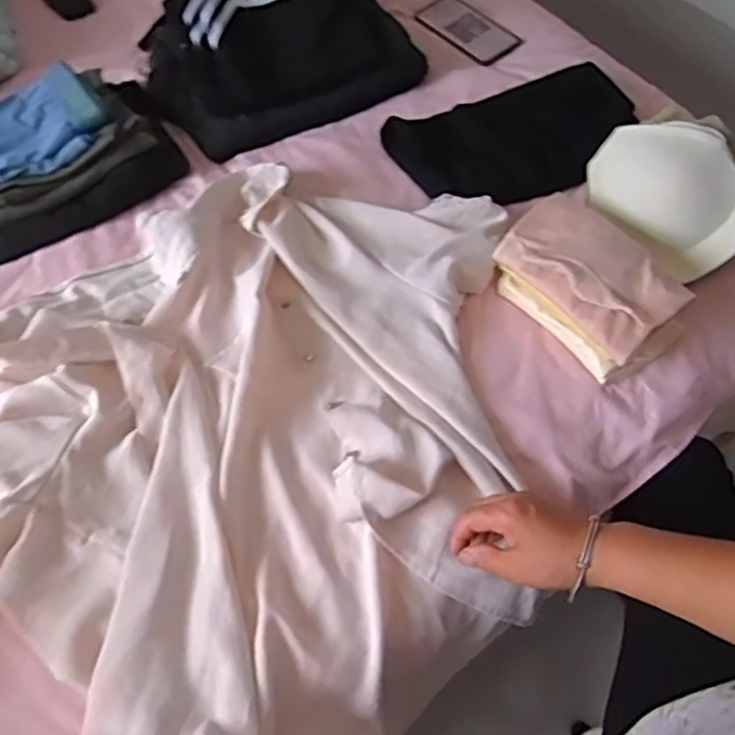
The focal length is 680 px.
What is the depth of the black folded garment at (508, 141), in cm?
85.9
